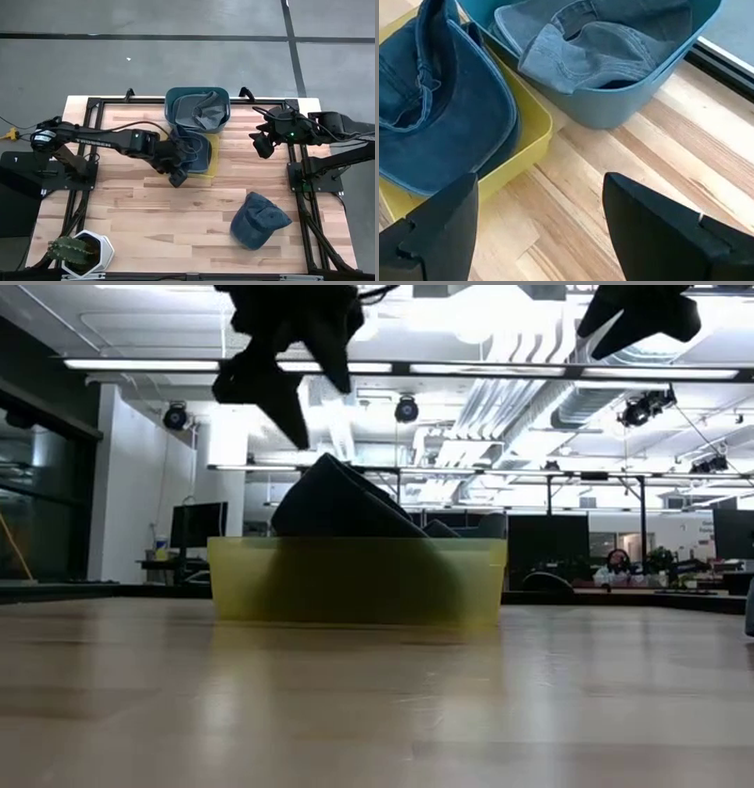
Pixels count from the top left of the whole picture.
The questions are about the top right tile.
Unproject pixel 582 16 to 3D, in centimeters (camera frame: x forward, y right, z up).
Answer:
(41.8, 1.8, 15.0)

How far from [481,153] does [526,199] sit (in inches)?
2.85

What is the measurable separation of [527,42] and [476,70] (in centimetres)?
8.8

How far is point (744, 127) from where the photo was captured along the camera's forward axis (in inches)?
16.73

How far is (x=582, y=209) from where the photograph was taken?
38.6 centimetres

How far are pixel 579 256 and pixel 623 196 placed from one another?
29.3 cm

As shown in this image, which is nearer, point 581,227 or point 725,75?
point 581,227

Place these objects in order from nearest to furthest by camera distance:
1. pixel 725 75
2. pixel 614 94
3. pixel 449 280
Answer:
1. pixel 449 280
2. pixel 614 94
3. pixel 725 75

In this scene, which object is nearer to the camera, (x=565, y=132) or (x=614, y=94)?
(x=614, y=94)

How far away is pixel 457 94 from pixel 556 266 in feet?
0.68

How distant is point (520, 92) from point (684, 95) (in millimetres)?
201

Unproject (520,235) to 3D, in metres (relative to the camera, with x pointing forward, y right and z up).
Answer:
(0.375, -0.051, -0.103)

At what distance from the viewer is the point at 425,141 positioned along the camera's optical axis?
36.3 cm

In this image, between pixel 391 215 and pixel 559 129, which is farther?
pixel 559 129

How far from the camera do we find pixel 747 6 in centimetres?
160.8

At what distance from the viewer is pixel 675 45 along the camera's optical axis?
38.5 cm

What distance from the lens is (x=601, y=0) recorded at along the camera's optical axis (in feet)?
1.33

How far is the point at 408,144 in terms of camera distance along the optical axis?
1.170 feet

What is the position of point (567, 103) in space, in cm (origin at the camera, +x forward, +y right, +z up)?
(37.3, 0.0, 3.9)

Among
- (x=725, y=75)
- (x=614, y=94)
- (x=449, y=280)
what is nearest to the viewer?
(x=449, y=280)

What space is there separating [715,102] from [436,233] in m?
0.43

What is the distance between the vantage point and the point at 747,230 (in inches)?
14.95

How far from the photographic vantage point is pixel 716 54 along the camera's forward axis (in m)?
0.45
